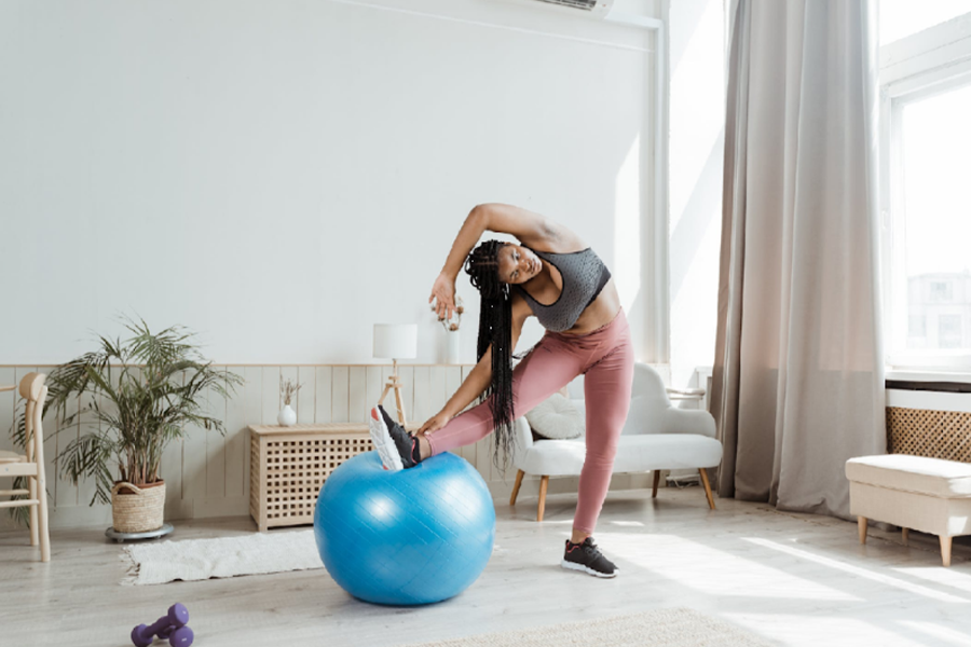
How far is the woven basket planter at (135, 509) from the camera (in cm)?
365.2
